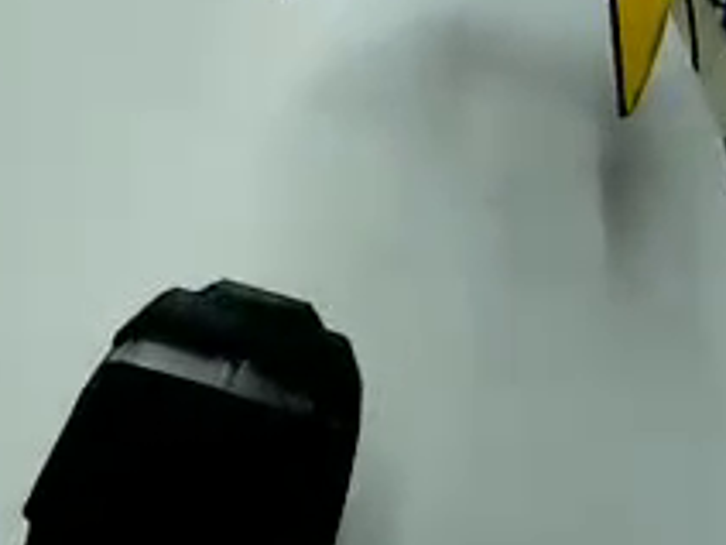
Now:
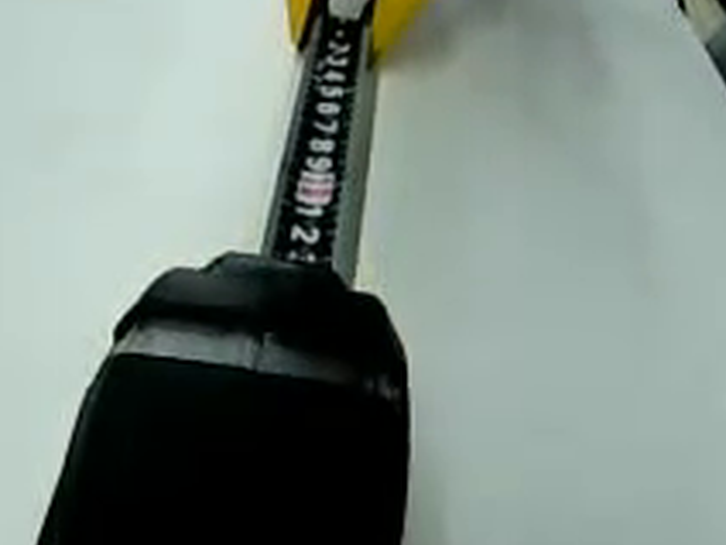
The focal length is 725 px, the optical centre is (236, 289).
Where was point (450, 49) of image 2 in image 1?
[473, 115]
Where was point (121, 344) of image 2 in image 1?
[116, 352]
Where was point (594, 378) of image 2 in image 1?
[550, 439]
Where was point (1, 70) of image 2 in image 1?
[55, 74]
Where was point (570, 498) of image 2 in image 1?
[507, 543]
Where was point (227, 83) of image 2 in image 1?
[261, 119]
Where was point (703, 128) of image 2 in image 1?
[706, 220]
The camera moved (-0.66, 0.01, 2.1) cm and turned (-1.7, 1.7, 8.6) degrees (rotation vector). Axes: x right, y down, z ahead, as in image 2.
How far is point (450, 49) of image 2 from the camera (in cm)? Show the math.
Match in image 1: (473, 115)
Lens distortion: too large to triangulate
Depth: about 30.5 cm
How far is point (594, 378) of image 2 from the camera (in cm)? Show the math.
Match in image 1: (550, 439)
Lens distortion: too large to triangulate
Depth: about 19.2 cm
